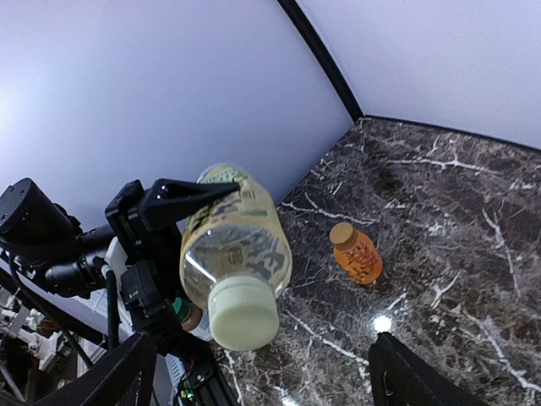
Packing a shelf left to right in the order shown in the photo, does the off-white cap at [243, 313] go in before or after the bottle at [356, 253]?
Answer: before
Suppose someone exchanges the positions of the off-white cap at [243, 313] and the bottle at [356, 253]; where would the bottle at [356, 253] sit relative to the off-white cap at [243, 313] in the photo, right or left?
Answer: left
